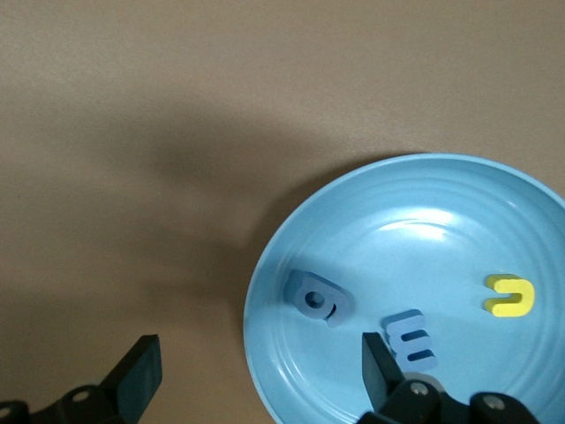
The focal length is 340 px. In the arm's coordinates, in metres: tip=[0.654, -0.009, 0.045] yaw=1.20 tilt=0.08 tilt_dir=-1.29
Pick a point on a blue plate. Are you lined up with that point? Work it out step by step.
Blue plate: pixel (409, 231)
Spot straight below the gripper: (268, 310)
Gap right in the image: about 0.081 m
Gap up in the image: about 0.042 m
Image right, in the arm's axes = (cos(yaw), sin(yaw)) = (cos(1.20), sin(1.20)) = (0.362, 0.932)
Image up, in the arm's axes = (-sin(yaw), cos(yaw)) = (-0.932, 0.362)
Move = gap right * image right + gap up * image up = 0.081 * (0.362, 0.932) + 0.042 * (-0.932, 0.362) = (-0.010, 0.091) m
Target = tip + move = (0.654, -0.009) + (-0.010, 0.091) = (0.644, 0.082) m
Length of the move = sqrt((-0.010)^2 + 0.091^2) = 0.092 m
Lined up (within 0.02 m)? 0.092 >= 0.02, so no
